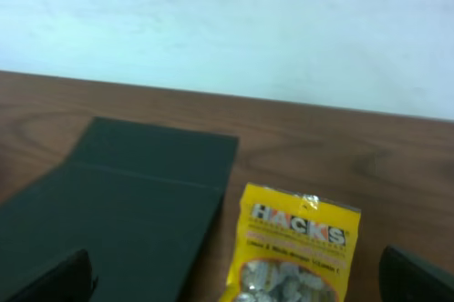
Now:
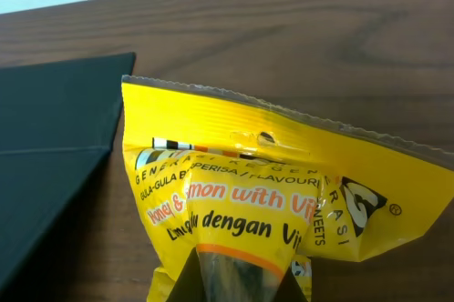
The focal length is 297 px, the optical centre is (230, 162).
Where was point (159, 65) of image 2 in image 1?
[254, 148]
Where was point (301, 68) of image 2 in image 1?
[333, 171]
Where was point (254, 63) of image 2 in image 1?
[308, 162]
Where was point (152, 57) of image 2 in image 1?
[250, 143]
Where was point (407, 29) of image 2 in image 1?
[393, 163]
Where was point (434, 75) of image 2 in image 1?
[401, 192]
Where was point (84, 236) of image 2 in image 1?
[210, 236]
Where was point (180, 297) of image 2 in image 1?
on the gripper
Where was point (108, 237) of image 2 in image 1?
[224, 239]
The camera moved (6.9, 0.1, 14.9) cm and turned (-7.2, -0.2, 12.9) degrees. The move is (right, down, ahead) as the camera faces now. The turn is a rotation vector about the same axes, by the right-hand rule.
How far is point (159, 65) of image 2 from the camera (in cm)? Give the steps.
In image 1: (254, 148)
Lens distortion: small
Without the rotation = (254, 148) rotated by (7.2, 0.2, -12.9) degrees = (247, 105)
Disparity in x = 247 − 159 = 88 px
Pixels from centre = 247 − 230 = 17 px
Depth = (focal length × move right − pixels from centre × move ahead) ÷ disparity = (297 × 6.9 − 17 × 14.9) ÷ 88 = (2049.3 − 253.3) ÷ 88 = 1796 ÷ 88 = 20.4 cm
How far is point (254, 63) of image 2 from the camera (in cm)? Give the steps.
In image 1: (308, 162)
Lens distortion: small
Without the rotation = (308, 162) rotated by (7.2, 0.2, -12.9) degrees = (304, 107)
Disparity in x = 304 − 254 = 50 px
Pixels from centre = 304 − 230 = 74 px
Depth = (focal length × move right − pixels from centre × move ahead) ÷ disparity = (297 × 6.9 − 74 × 14.9) ÷ 50 = (2049.3 − 1102.6) ÷ 50 = 946.7 ÷ 50 = 18.9 cm
